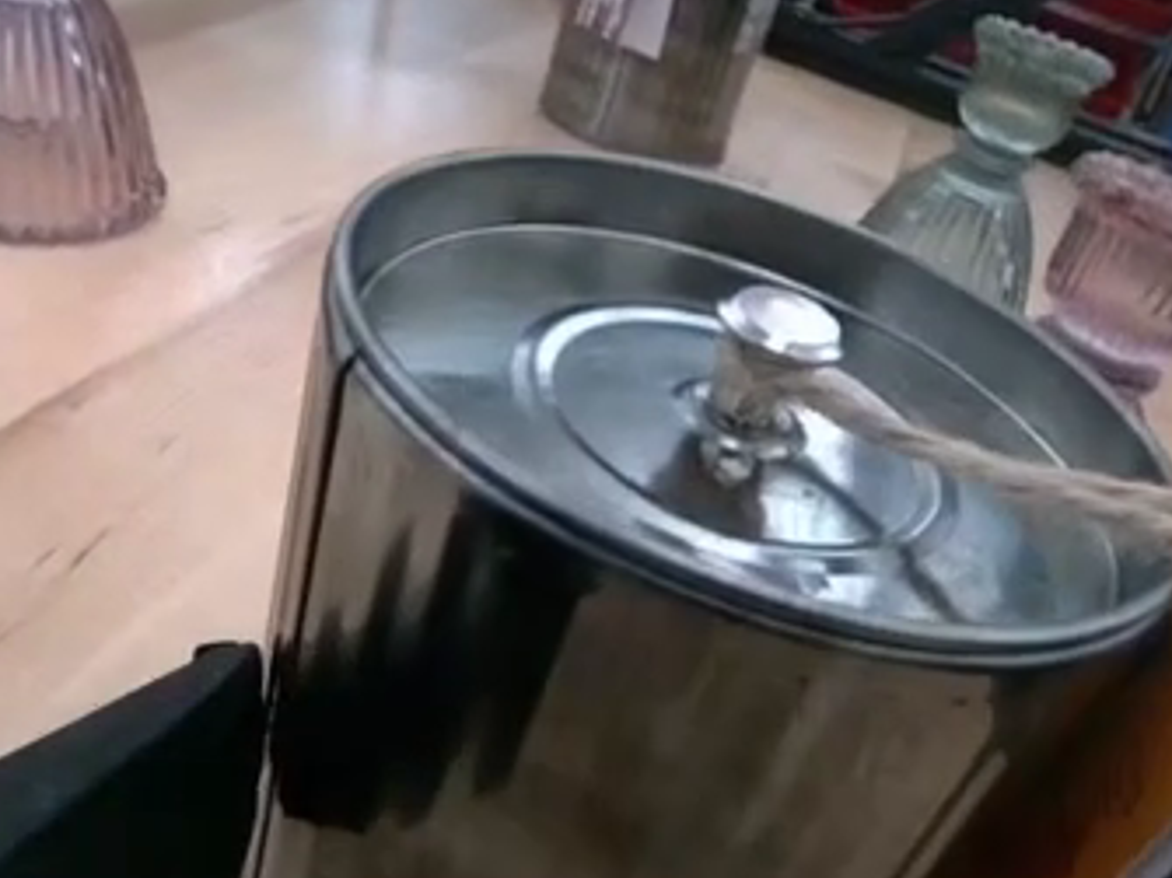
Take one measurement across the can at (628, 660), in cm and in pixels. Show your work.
Actual size ≈ 6.2 cm
Edges: (276, 618), (1075, 715)
Size in pixels = √((1075 - 276)² + (715 - 618)²) = 805 px
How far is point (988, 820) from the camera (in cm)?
8.6
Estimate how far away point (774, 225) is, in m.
0.118
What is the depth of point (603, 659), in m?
0.072
